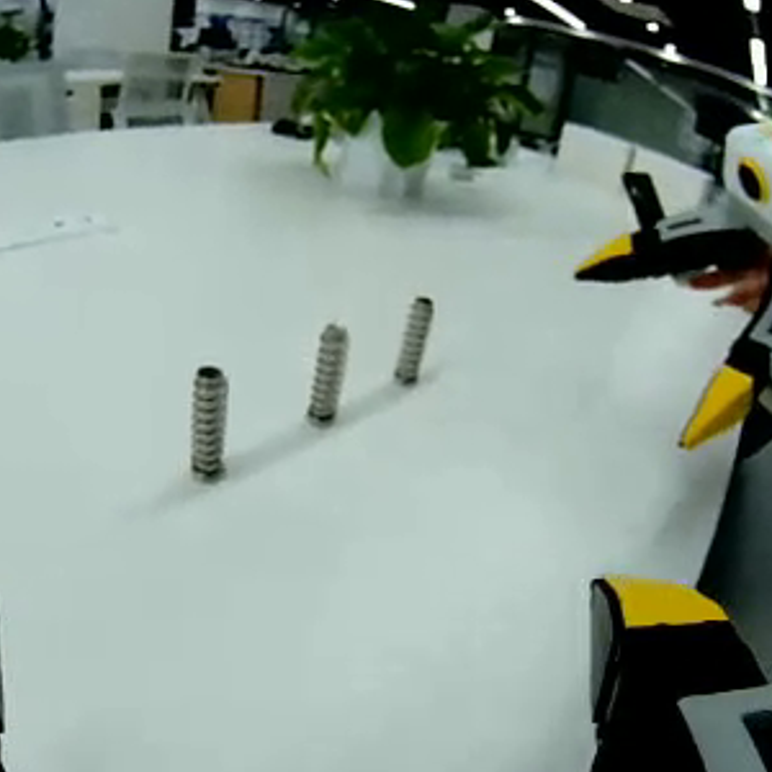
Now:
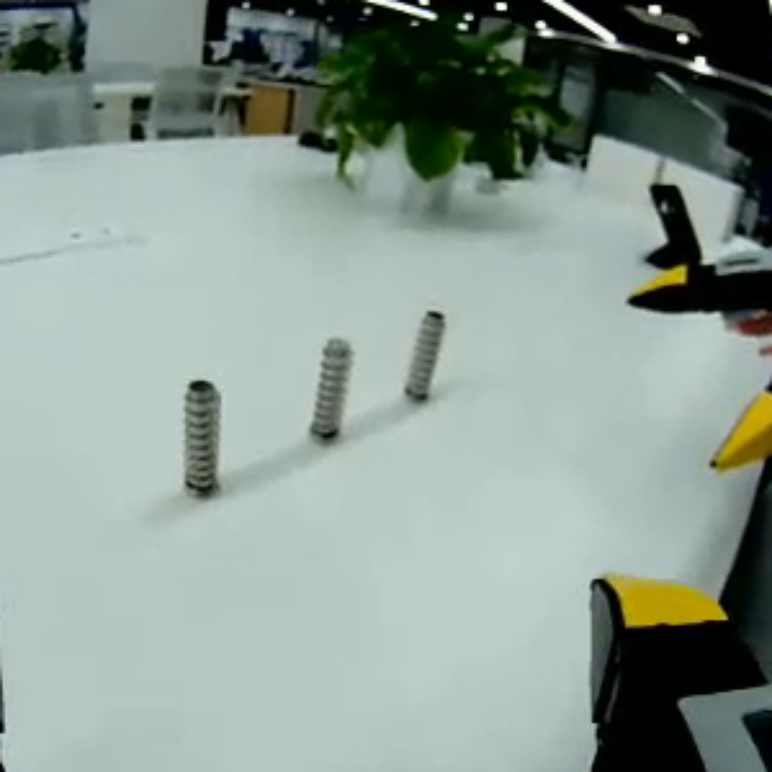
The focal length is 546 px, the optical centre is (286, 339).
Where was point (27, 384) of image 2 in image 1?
[20, 376]
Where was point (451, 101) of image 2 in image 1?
[427, 90]
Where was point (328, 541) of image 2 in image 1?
[330, 522]
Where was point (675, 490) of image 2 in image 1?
[647, 470]
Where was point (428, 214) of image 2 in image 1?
[404, 201]
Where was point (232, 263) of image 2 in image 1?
[215, 251]
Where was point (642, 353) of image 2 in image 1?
[614, 335]
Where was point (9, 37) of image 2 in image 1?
out of view
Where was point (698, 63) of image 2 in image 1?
[667, 50]
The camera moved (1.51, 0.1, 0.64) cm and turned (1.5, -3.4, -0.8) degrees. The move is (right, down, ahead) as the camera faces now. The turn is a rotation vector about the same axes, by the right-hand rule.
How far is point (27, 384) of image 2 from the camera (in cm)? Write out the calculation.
Same point in image 1: (20, 376)
Lens distortion: too large to triangulate
Estimated depth ≈ 31.1 cm
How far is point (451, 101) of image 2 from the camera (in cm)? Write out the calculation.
Same point in image 1: (427, 90)
Lens distortion: too large to triangulate
Estimated depth ≈ 63.8 cm
